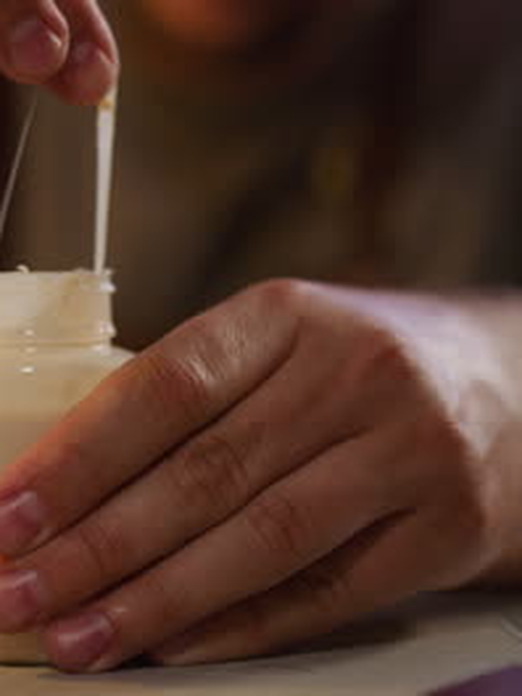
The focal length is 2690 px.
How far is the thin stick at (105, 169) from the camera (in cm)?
60.4
